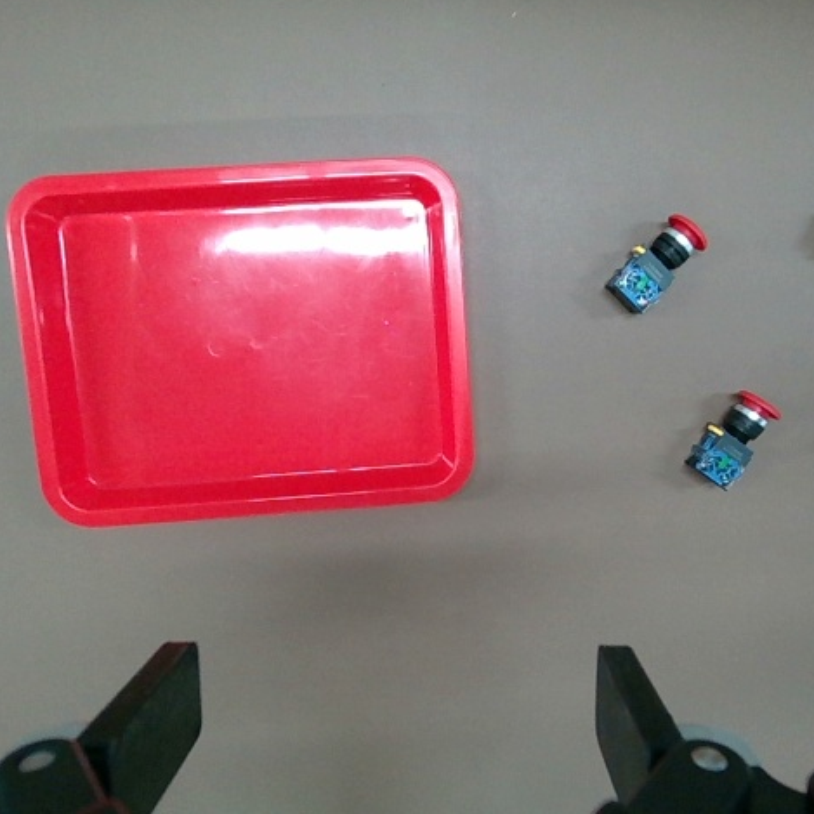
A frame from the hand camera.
Could you tell me whether the red tray located at (247,344) would fit into a gap 9 inches wide?
=> nope
What's the range from the camera to the red tray located at (247,344) (inches)? Answer in a sentence.
=> I'd say 21.0 inches.
